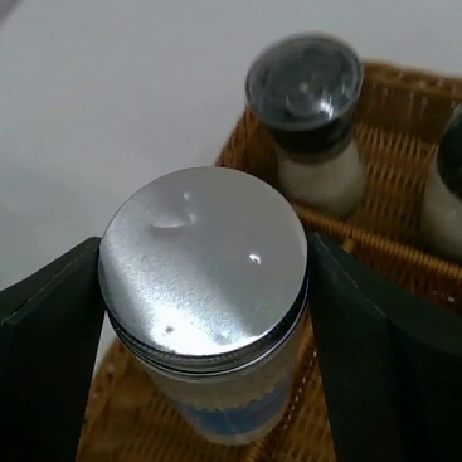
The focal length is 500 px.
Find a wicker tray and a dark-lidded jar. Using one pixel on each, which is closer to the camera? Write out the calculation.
Wicker tray: at (136, 437), depth ≈ 32.6 cm
Dark-lidded jar: at (304, 81), depth ≈ 27.0 cm
Compare the depths: 27.0 < 32.6
Closer: dark-lidded jar
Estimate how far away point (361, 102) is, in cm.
37.9
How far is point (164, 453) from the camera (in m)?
0.318
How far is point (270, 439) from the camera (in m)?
0.279
